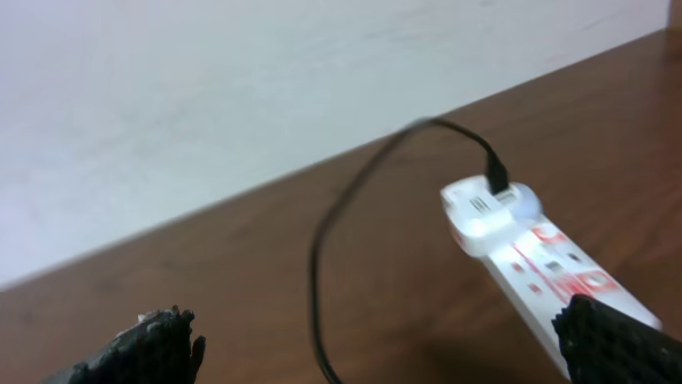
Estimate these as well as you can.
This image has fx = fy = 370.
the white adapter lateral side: right
